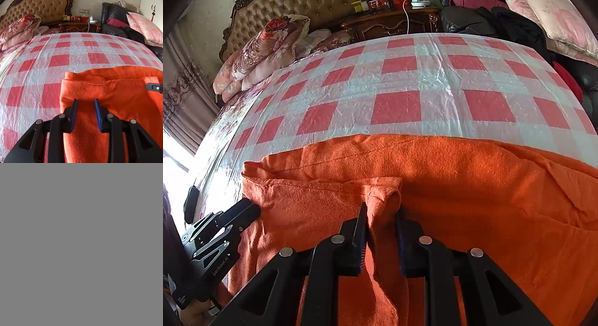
- Which is nearer to us in this shot, the red-and-white checked plastic sheet at (66, 52) or the orange pants at (122, 95)? Answer in JSON.
- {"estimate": "orange pants"}
- Give me the direct distance from the wooden nightstand at (80, 27) to the red-and-white checked plastic sheet at (66, 52). In inches, please. Answer in JSON.
- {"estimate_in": 32.6}
- distance camera the spot at (109, 24)
In inches, please. Answer in JSON.
- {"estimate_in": 29.7}
